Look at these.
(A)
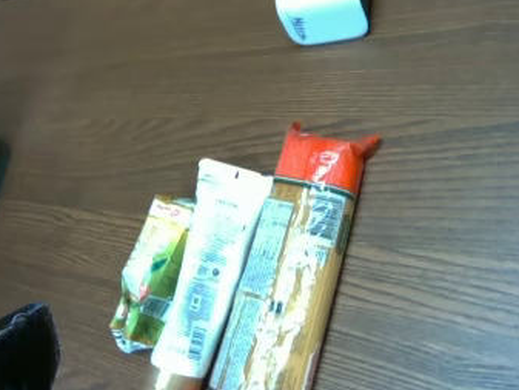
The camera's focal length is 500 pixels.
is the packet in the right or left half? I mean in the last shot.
left

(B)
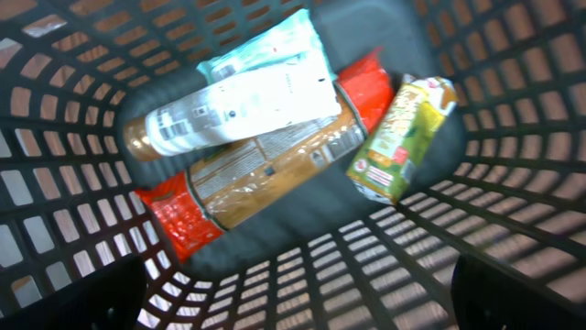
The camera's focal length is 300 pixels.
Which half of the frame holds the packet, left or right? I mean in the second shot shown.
right

